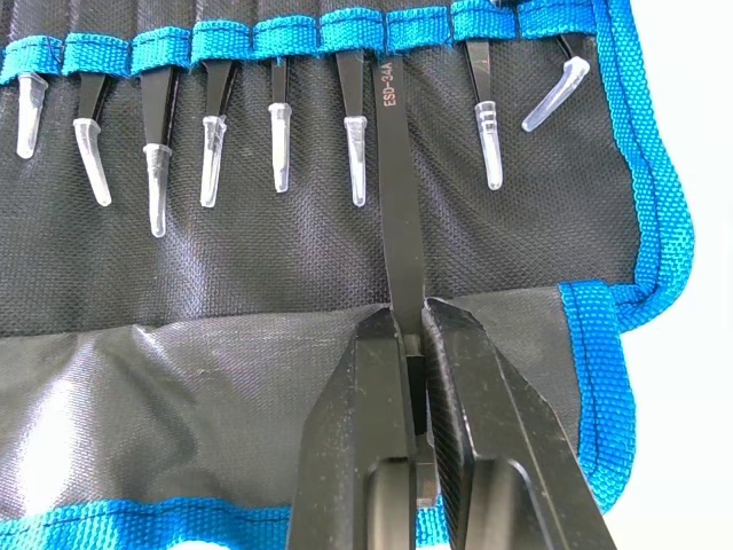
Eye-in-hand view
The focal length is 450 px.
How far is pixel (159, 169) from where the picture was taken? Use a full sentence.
The camera is separated from pixel (159, 169) by 11.7 cm.

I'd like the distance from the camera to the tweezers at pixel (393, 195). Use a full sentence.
The distance from the camera to the tweezers at pixel (393, 195) is 10.7 cm.

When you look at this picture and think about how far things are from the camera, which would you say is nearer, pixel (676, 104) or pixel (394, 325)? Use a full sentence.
In the comparison between pixel (676, 104) and pixel (394, 325), the closer to the camera is pixel (394, 325).

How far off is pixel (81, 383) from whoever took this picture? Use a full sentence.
From the viewpoint of this photo, pixel (81, 383) is 10.5 cm away.

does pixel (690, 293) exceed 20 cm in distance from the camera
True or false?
false

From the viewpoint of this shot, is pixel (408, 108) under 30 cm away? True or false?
true

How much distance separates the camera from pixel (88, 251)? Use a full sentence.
Pixel (88, 251) lies at roughly 11.5 cm from the camera.

